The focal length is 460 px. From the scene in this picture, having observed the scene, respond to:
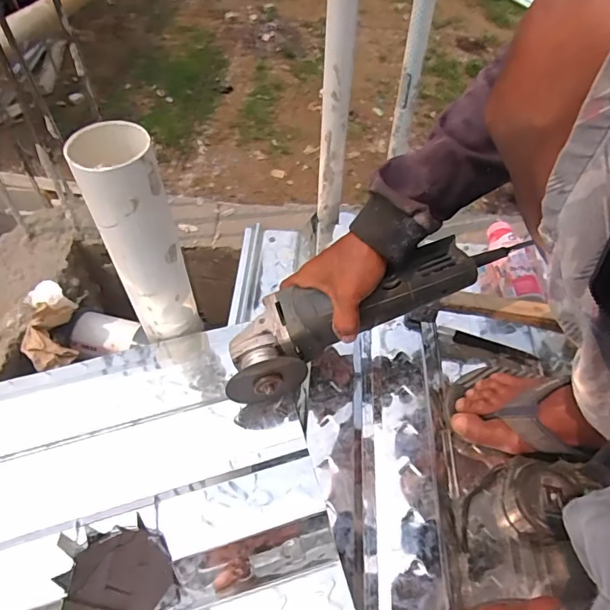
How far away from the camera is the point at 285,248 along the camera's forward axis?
2.363 ft

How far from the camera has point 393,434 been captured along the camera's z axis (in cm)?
50.5

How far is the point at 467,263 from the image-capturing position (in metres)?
0.460

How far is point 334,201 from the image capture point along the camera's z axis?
26.20 inches

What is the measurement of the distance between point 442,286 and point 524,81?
0.239 metres

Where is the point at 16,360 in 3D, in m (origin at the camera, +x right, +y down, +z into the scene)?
(-0.376, 0.073, 0.606)

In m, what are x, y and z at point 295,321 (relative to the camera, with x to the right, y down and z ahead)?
(-0.009, 0.016, 0.450)

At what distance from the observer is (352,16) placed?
0.486 m

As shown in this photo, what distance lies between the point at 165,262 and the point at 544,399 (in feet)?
1.439

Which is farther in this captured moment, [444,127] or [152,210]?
[152,210]

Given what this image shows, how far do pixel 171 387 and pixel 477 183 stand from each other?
404 mm

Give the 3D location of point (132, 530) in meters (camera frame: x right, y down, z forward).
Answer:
(-0.153, 0.200, 0.412)

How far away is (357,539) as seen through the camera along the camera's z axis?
0.445m

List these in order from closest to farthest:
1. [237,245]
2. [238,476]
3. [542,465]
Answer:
[238,476] → [542,465] → [237,245]

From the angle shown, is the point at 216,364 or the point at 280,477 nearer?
the point at 280,477

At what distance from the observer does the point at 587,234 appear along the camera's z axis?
0.823ft

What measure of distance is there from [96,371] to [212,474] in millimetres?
232

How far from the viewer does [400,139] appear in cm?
58.0

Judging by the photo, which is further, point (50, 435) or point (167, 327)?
point (167, 327)

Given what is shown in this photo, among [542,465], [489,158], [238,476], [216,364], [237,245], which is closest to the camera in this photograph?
[489,158]

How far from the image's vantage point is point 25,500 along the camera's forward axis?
0.440 m

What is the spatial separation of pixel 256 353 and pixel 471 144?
273 mm

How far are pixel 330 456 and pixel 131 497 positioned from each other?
19.7 cm
